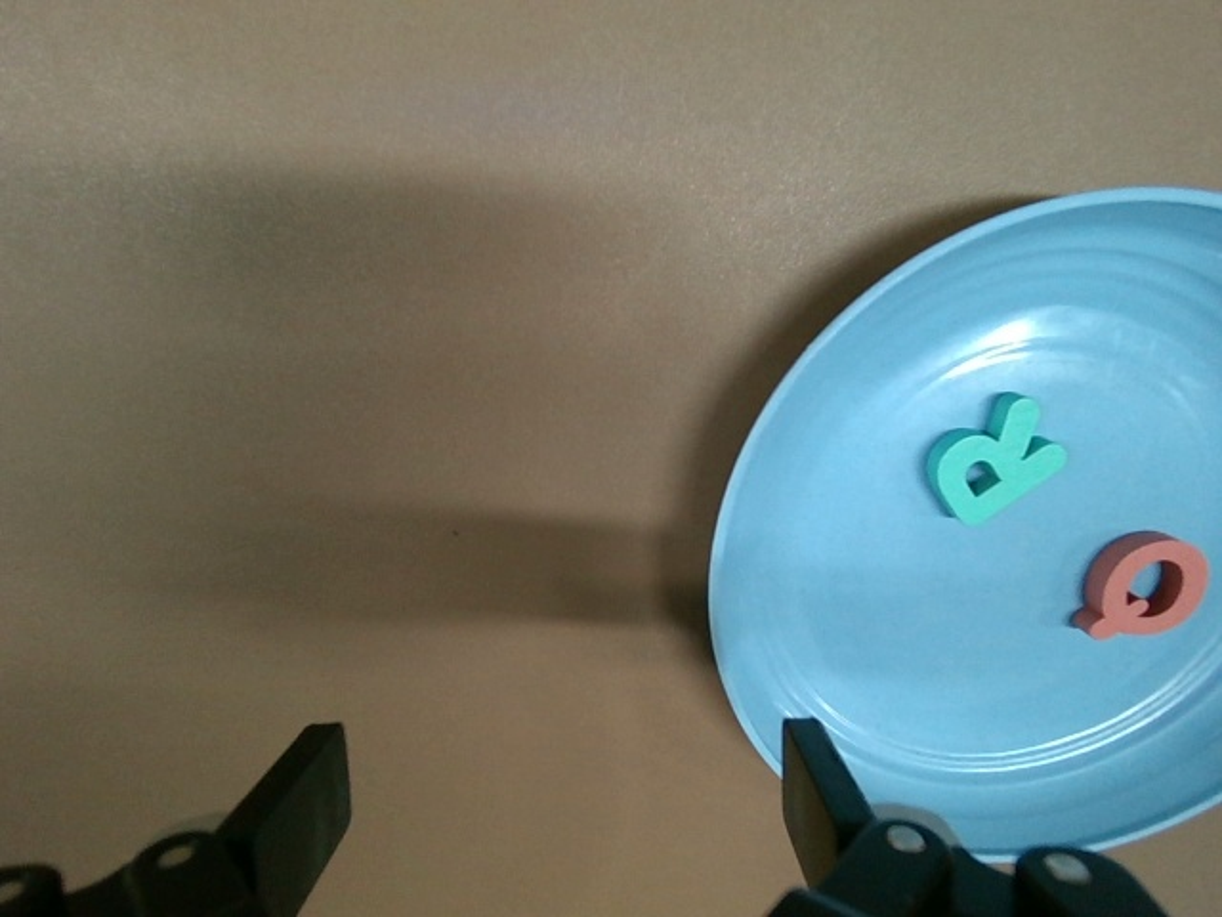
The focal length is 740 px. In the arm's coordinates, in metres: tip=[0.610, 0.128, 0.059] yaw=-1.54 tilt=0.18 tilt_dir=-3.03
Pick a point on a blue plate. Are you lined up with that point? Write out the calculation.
Blue plate: at (875, 616)
Going straight down, the gripper lands at: (574, 599)
Gap right in the image ≈ 0.091 m
Gap up in the image ≈ -0.006 m
Image right, in the arm's axes = (cos(yaw), sin(yaw)) = (cos(-1.54), sin(-1.54)) = (0.031, -1.000)
Image up, in the arm's axes = (-sin(yaw), cos(yaw)) = (1.000, 0.031)
Move = gap right * image right + gap up * image up = 0.091 * (0.031, -1.000) + (-0.006) * (1.000, 0.031) = (-0.003, -0.091) m
Goal = tip + move = (0.610, 0.128) + (-0.003, -0.091) = (0.607, 0.037) m
Length of the move = sqrt((-0.003)^2 + (-0.091)^2) = 0.091 m
Lined up (within 0.02 m)? 0.091 >= 0.02, so no
